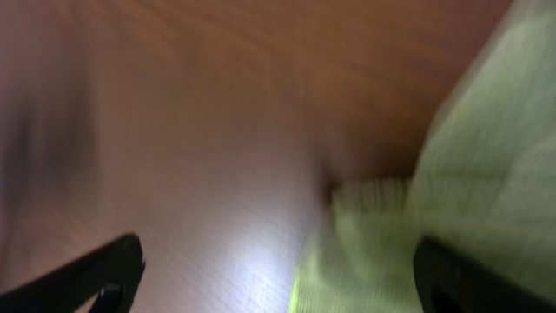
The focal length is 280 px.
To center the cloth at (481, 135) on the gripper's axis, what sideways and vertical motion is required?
right 9.3 centimetres / up 2.7 centimetres
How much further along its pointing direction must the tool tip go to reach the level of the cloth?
4.7 centimetres
